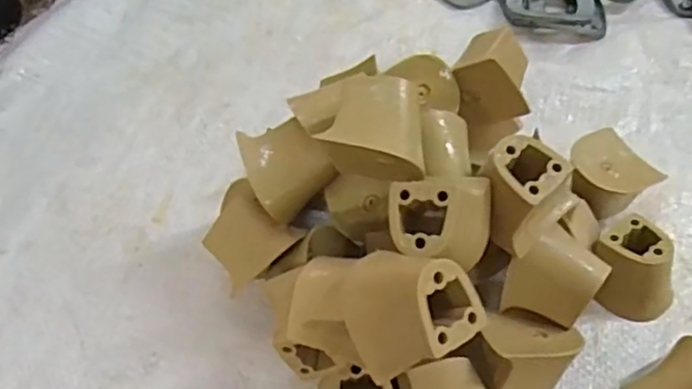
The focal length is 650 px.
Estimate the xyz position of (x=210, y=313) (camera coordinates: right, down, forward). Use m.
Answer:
(-0.074, 0.064, 0.357)

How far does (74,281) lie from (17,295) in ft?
0.110

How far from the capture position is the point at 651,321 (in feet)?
1.130

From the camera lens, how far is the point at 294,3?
1.663 feet

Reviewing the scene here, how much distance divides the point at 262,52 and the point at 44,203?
0.184 m

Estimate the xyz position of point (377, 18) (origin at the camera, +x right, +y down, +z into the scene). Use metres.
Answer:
(0.024, -0.138, 0.502)

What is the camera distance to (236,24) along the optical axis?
0.494 metres

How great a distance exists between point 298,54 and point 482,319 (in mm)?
297

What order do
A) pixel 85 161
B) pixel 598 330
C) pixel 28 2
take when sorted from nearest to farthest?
pixel 598 330 → pixel 85 161 → pixel 28 2

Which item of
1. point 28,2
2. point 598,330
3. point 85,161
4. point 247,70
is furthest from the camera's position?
point 28,2

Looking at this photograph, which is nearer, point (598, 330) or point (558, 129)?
point (598, 330)

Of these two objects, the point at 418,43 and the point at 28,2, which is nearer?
the point at 418,43

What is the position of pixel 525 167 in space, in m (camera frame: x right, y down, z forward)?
(0.078, -0.012, 0.283)

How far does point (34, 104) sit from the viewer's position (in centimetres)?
46.3

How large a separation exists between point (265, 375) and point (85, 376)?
9.3cm

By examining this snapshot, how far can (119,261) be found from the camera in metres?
0.377

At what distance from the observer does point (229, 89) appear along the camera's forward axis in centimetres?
46.3

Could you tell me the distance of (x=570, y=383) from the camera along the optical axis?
32.6cm

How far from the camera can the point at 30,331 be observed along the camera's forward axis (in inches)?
14.00

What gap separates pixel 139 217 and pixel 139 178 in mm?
32

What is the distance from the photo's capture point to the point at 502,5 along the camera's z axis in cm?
48.7

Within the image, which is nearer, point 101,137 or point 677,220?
point 677,220

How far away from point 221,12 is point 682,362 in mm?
385
